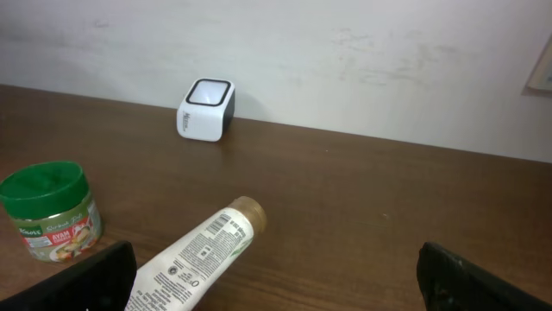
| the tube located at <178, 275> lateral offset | Left: 8.2 centimeters |
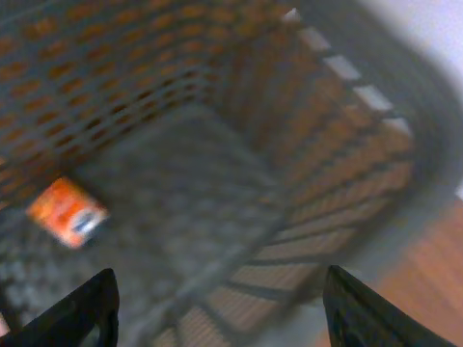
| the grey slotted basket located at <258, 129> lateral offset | Right: 4.4 centimeters |
